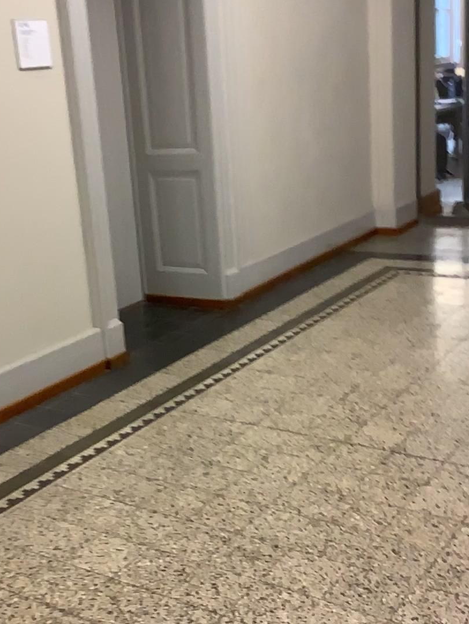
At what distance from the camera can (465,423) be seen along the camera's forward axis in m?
3.80

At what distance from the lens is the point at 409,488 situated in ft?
10.8

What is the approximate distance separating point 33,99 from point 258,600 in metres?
2.56

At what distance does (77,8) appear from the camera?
4.36 metres

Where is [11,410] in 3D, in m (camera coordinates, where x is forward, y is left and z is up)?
(4.18, 1.02, -0.45)

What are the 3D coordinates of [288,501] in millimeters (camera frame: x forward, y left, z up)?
(3240, -187, -659)

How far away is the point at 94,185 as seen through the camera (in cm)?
458

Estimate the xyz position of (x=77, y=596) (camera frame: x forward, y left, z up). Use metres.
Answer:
(2.71, 0.46, -0.84)

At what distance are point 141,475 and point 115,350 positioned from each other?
4.63 ft

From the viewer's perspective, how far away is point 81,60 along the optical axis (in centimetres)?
439

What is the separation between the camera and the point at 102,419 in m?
4.03

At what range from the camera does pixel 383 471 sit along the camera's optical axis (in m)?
3.43

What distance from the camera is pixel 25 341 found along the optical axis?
14.1 feet

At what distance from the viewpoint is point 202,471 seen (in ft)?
11.5
